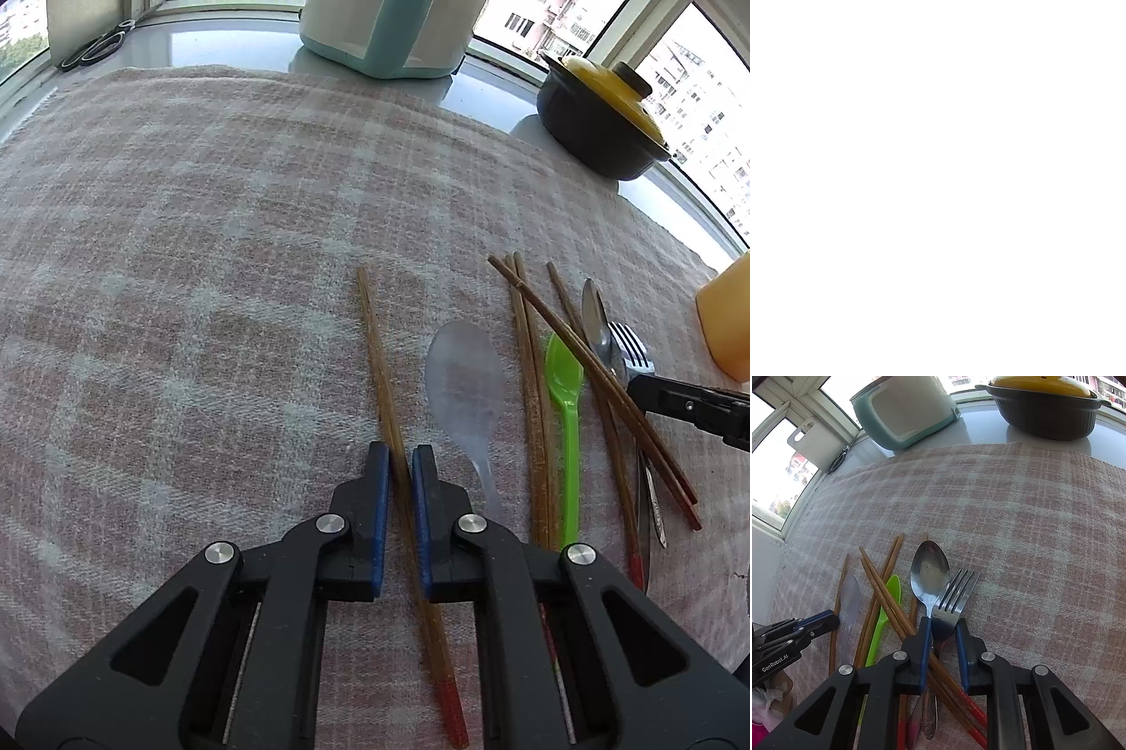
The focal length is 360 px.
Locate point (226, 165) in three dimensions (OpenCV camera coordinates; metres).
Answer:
(-0.082, -0.112, 0.156)

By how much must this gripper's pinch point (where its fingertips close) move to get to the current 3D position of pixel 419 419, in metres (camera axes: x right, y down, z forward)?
(0.010, -0.014, 0.006)

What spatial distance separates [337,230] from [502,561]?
14.9 centimetres

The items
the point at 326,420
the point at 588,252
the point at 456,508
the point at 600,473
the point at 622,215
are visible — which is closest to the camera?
the point at 456,508

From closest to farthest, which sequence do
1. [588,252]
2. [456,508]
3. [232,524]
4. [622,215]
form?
[456,508], [232,524], [588,252], [622,215]

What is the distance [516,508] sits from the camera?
5.27 inches

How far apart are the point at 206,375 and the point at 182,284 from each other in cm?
4.3

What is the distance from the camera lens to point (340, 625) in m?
0.10

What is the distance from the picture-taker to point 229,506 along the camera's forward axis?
0.11 meters

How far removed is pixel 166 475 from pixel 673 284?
394mm

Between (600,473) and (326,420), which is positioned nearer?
(326,420)

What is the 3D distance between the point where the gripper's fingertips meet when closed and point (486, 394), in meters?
0.05

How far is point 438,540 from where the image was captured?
0.07 meters

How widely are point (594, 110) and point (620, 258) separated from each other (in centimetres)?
15.3

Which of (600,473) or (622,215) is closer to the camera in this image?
(600,473)

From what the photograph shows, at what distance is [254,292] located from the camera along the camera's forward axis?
137 mm

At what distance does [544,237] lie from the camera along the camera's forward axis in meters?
0.20

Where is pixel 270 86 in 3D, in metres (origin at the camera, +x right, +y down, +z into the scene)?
(-0.081, -0.212, 0.190)

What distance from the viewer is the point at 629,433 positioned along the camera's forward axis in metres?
0.16

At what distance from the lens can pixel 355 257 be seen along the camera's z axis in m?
0.15

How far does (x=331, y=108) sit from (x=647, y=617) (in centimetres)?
28.6

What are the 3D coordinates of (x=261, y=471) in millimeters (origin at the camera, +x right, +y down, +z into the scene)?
(-40, 34, 116)

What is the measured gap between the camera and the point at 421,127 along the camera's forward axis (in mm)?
205

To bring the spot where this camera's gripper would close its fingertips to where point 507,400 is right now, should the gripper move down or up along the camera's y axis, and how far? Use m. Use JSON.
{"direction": "up", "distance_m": 0.019}

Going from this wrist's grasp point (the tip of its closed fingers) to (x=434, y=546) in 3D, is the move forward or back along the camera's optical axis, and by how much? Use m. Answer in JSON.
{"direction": "back", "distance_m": 0.060}

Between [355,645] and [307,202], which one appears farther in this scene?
[307,202]

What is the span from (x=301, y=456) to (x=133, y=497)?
2.61 inches
